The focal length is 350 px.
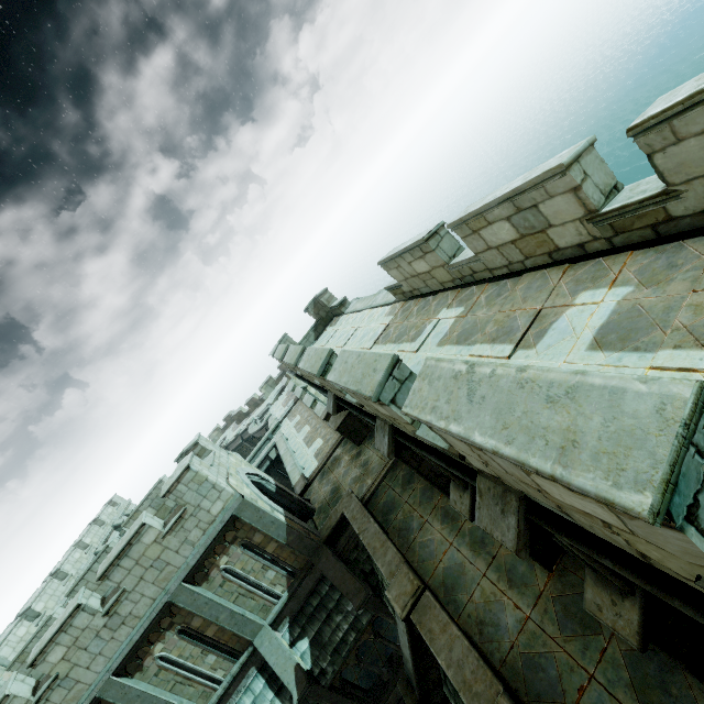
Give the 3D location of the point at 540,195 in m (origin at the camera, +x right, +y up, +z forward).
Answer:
(2.47, 2.05, 4.61)

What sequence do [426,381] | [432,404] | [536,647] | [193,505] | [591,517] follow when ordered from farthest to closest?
1. [193,505]
2. [536,647]
3. [426,381]
4. [432,404]
5. [591,517]

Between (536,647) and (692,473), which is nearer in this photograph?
(692,473)

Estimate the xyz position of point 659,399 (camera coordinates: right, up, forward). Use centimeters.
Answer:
(138, -22, 158)

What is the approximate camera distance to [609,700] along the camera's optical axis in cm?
540

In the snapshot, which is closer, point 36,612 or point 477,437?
point 477,437

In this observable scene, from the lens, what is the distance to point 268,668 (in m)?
12.2

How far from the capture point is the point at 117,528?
27344 mm

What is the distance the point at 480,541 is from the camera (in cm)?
880

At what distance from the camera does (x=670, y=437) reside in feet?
4.86

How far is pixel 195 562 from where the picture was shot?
11430mm

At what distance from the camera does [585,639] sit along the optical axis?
6.07 meters

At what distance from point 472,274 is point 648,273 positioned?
3.33 meters

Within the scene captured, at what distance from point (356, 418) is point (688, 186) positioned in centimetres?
1443

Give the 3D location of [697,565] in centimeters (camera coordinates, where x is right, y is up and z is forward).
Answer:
(168, -104, 171)

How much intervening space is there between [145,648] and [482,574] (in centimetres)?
1100

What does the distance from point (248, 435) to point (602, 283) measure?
41.7 m

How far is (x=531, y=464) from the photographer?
1982 mm

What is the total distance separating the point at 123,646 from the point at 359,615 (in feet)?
24.3

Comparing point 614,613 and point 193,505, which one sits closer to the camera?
point 614,613

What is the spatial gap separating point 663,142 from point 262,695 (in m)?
17.2

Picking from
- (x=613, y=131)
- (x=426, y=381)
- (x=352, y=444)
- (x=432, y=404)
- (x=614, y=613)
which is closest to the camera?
(x=432, y=404)

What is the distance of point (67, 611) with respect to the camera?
416 inches
